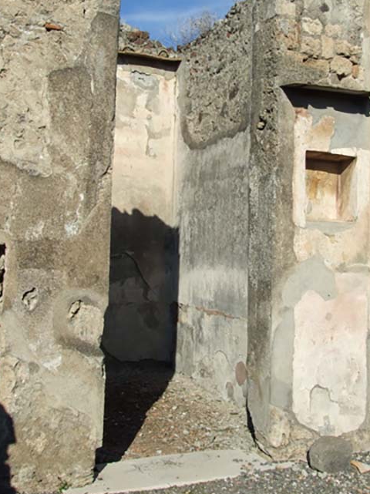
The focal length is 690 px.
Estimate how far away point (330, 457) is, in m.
4.703
